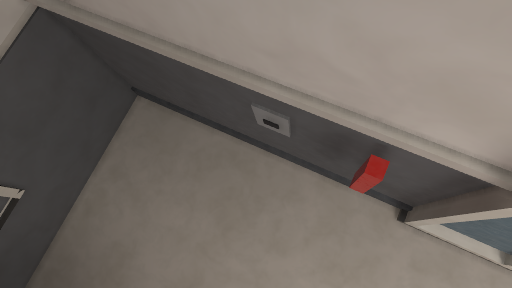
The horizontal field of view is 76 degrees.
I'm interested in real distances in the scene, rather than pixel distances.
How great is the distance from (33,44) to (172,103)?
1.213m

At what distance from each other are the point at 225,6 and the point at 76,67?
1904mm

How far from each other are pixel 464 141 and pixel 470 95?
348 millimetres

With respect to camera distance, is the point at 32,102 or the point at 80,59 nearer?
the point at 32,102

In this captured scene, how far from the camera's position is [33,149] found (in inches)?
98.19

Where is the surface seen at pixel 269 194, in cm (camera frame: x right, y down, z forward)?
(12.1, 45.3, 295.1)

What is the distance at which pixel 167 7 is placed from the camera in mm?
1365

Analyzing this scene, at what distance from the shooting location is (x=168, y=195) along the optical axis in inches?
120.72

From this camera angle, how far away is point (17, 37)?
206.7 centimetres

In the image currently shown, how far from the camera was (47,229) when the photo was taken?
9.741ft

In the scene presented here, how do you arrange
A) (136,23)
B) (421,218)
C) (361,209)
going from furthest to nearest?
(361,209), (421,218), (136,23)

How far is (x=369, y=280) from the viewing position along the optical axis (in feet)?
8.734

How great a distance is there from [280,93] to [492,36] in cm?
90.1

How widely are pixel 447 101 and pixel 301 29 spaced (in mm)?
537

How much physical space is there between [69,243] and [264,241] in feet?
5.981

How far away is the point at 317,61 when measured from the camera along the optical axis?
4.013 feet

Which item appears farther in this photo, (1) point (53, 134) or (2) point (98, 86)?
(2) point (98, 86)

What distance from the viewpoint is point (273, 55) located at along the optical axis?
1.335 meters

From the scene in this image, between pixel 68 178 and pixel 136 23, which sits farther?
pixel 68 178

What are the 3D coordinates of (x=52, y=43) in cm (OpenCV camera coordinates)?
(-141.7, -70.0, 229.1)

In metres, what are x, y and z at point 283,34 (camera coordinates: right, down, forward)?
(0.097, -0.385, 1.158)

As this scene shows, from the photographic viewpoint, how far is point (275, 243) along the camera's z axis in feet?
9.288

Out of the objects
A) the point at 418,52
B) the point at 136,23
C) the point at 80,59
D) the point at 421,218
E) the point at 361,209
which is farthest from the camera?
the point at 361,209
